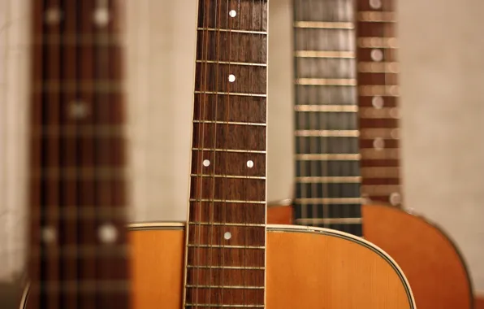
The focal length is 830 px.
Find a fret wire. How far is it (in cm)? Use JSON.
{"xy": [224, 287], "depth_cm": 58.4}
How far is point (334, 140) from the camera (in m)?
0.716
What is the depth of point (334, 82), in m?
0.729
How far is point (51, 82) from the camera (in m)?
0.513
